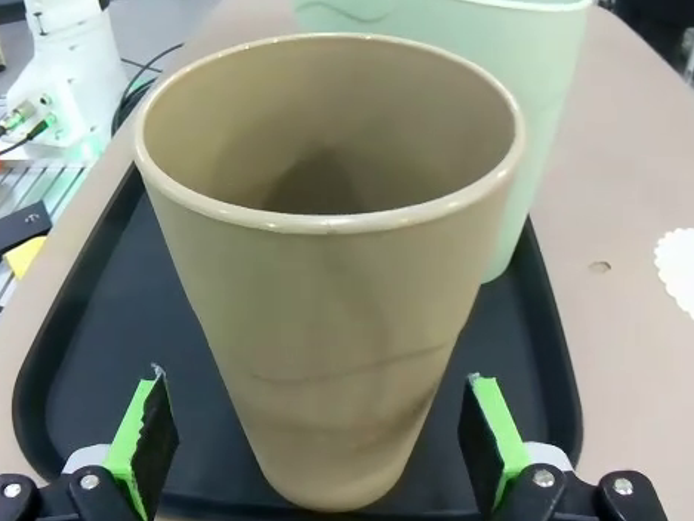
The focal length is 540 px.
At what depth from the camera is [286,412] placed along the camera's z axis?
13.3 cm

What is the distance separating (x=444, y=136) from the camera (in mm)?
142

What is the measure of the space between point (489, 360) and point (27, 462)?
0.224 m

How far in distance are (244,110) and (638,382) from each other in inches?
9.09

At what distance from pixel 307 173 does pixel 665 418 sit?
0.212 m

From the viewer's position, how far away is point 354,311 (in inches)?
3.89

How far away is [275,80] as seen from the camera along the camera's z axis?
0.476ft

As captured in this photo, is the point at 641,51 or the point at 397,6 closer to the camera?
the point at 397,6

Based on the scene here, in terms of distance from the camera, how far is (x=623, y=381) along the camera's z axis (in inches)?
9.66

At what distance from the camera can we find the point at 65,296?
0.857 feet

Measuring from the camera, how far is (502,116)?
4.62 inches

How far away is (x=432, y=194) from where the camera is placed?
155 millimetres

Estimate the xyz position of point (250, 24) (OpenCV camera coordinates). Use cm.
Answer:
(-11.0, -27.8, 58.3)

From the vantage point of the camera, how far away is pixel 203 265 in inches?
3.88

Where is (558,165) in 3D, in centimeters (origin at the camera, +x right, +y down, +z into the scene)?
(16.1, -7.1, 38.1)

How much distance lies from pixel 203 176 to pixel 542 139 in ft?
0.505

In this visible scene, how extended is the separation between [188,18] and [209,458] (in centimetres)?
343.3

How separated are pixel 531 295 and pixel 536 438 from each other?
0.082 metres

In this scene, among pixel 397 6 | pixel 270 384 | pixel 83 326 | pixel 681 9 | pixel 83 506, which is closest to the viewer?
pixel 83 506

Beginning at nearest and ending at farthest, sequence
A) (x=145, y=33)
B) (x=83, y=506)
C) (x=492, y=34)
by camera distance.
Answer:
(x=83, y=506) → (x=492, y=34) → (x=145, y=33)

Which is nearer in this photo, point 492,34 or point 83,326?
point 492,34

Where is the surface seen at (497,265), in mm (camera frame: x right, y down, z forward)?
(82, 3, 283)

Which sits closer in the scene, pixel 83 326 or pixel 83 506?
pixel 83 506
